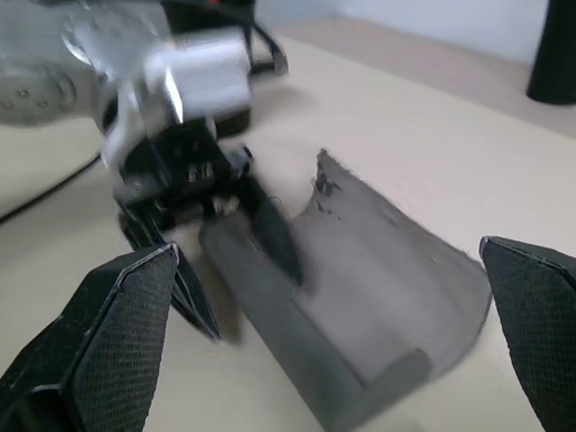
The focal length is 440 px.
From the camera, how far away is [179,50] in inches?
7.45

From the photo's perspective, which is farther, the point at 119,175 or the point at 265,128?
the point at 265,128

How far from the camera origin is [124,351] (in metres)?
0.071

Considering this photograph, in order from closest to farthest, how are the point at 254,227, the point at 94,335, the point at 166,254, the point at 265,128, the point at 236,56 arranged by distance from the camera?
1. the point at 94,335
2. the point at 166,254
3. the point at 236,56
4. the point at 254,227
5. the point at 265,128

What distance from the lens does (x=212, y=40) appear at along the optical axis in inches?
7.77

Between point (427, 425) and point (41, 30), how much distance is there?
0.912ft

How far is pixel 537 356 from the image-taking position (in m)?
0.078

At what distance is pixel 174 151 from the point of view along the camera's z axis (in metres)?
0.225

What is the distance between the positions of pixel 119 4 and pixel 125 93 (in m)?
0.062

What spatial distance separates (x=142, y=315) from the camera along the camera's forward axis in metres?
0.079

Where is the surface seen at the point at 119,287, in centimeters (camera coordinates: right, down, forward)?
(-2.8, 1.2, 7.2)

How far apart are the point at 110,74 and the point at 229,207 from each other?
0.100m

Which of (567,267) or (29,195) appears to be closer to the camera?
(567,267)

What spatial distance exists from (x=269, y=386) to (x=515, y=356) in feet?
0.469

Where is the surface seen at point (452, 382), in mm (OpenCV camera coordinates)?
(78, 79, 204)

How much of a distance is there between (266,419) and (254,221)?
0.381 feet

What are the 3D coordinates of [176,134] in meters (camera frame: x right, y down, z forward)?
(-0.057, -0.042, 0.223)

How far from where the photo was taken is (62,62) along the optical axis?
239mm

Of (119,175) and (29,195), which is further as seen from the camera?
(29,195)

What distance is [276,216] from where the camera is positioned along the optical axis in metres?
0.266

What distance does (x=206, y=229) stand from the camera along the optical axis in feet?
0.885

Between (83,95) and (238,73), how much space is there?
11.2 centimetres

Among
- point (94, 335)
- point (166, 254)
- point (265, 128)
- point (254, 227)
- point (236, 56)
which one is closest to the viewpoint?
point (94, 335)
